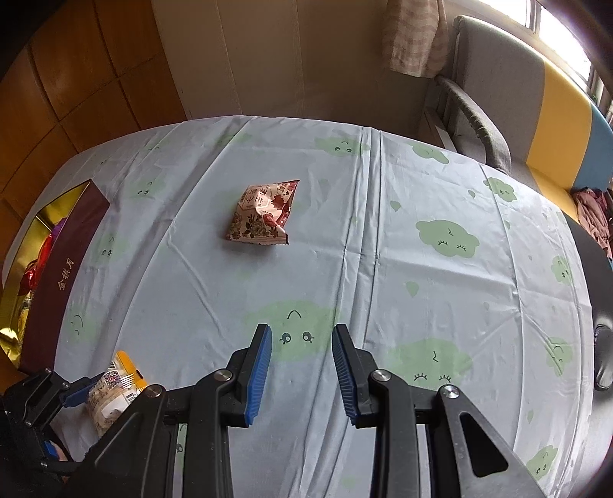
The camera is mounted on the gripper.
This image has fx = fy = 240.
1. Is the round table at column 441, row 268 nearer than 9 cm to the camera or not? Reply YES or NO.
NO.
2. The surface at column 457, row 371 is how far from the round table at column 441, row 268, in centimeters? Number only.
8.7
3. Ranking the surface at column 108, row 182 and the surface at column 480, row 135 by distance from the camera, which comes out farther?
surface at column 480, row 135
